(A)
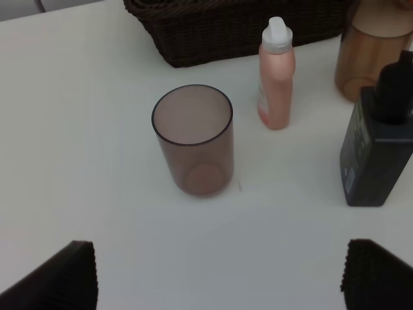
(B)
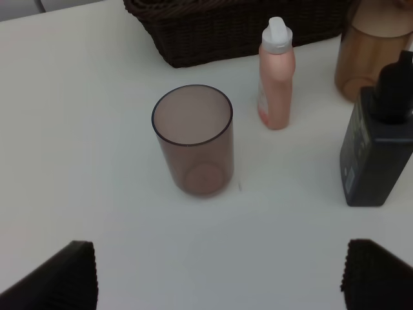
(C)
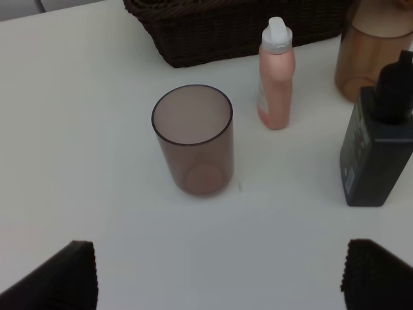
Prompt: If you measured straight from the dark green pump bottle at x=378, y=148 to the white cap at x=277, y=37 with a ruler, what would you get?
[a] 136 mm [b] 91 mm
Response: a

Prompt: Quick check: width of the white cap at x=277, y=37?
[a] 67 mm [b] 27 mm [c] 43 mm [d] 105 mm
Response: b

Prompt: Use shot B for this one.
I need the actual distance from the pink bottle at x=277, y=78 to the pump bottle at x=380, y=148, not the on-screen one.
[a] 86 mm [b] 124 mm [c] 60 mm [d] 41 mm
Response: b

